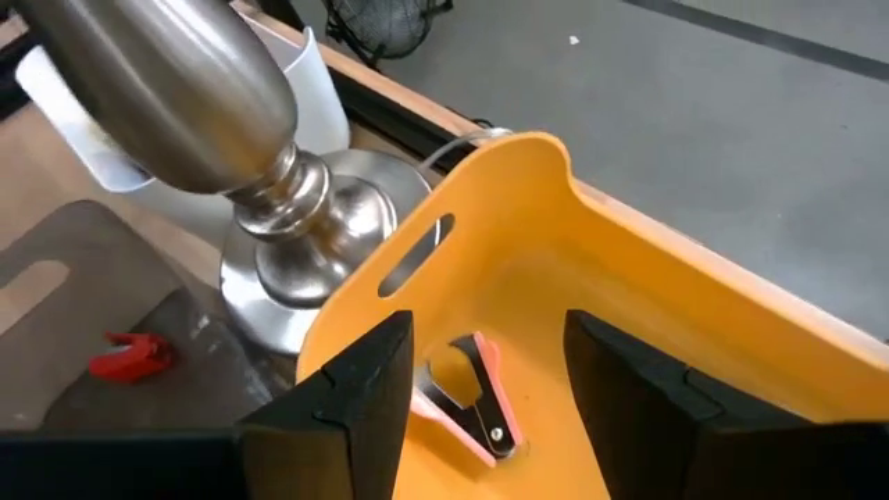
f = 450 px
Is the orange bin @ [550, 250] found on the right side of the jaws from the camera's view?
a) No b) Yes
b

How far are the pincers' tips from the pink staple remover?
a) 107 millimeters b) 166 millimeters c) 255 millimeters
a

What is the remaining forward travel for the fingers to reach the orange bin?
a) 219 millimeters b) 122 millimeters c) 68 millimeters d) 38 millimeters
b

